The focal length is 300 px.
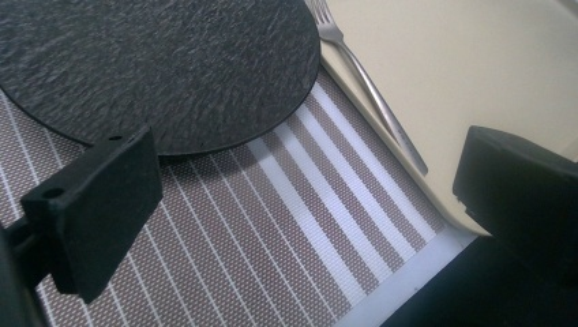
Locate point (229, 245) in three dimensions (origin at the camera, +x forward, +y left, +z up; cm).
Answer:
(16.8, 3.4, -4.7)

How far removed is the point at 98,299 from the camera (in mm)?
144

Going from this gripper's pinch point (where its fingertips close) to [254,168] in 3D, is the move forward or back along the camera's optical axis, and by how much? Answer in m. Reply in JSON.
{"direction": "forward", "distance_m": 0.085}

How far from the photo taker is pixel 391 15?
289 mm

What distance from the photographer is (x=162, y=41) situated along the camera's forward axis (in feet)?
0.68

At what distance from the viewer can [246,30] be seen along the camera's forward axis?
22.7cm

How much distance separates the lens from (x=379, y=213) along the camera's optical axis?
199 mm

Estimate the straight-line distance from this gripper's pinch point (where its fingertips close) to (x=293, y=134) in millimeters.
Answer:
105

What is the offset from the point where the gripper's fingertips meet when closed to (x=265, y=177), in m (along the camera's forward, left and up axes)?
(0.084, 0.020, -0.014)

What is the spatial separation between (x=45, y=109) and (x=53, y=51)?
0.05 meters

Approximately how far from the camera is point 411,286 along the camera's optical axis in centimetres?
18.2

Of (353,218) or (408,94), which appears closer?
(353,218)

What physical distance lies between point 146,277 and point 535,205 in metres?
0.16

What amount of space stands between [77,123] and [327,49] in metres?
0.19

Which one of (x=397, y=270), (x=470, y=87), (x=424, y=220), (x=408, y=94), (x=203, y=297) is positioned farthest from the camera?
(x=470, y=87)

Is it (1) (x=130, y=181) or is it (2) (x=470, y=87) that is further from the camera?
(2) (x=470, y=87)

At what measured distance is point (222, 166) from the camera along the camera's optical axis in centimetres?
18.8

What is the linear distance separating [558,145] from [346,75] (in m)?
0.21

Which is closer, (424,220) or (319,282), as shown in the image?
(319,282)

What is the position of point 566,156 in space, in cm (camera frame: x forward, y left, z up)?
(26.3, -24.8, 0.7)

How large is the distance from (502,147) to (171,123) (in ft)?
0.53

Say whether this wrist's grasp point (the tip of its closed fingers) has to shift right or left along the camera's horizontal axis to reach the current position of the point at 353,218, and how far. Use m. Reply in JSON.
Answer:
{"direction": "right", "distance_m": 0.037}

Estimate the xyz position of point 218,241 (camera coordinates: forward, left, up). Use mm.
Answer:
(168, 40, -44)

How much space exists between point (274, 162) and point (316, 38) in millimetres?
105

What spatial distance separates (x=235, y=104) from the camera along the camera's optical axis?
0.624 feet

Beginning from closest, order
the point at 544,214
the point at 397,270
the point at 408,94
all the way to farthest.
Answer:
the point at 544,214
the point at 397,270
the point at 408,94

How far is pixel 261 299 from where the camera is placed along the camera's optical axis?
6.30 inches
